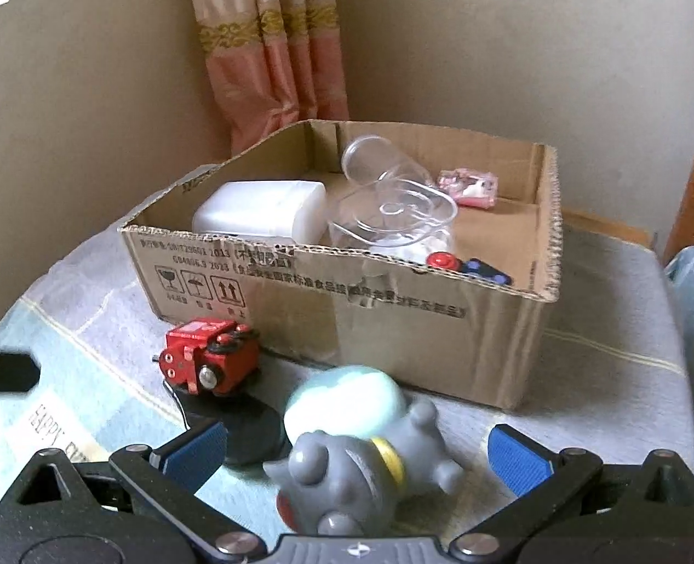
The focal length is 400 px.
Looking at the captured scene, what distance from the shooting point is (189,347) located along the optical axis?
192 millimetres

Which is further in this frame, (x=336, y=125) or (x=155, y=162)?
(x=155, y=162)

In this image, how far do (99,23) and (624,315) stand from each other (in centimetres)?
77.1

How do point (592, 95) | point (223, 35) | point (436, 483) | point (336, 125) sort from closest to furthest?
1. point (436, 483)
2. point (336, 125)
3. point (223, 35)
4. point (592, 95)

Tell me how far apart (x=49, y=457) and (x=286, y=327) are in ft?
0.504

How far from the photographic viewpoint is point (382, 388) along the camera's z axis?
0.626 ft

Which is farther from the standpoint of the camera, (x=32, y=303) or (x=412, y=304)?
(x=32, y=303)

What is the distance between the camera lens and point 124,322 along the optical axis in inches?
10.94

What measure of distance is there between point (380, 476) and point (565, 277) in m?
0.228

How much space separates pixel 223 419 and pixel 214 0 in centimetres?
67.2

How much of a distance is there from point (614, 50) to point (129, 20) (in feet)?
2.849

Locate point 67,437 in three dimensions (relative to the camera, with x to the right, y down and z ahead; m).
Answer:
(-0.176, 0.090, 0.197)

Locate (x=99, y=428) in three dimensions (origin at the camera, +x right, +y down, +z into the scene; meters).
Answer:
(-0.151, 0.084, 0.202)

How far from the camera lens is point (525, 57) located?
0.682 m

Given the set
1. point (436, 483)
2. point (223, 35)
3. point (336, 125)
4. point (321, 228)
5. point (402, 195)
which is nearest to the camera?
point (436, 483)

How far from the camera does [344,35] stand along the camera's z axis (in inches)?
32.99

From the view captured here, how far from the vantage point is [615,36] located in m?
0.553

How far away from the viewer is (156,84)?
0.607 m

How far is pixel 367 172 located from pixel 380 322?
21.5 cm

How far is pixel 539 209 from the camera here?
0.336 meters

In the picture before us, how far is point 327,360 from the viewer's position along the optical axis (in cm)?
22.1

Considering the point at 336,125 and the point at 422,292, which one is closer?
the point at 422,292

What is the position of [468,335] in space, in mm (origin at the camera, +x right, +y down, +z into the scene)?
(53, 22, 171)
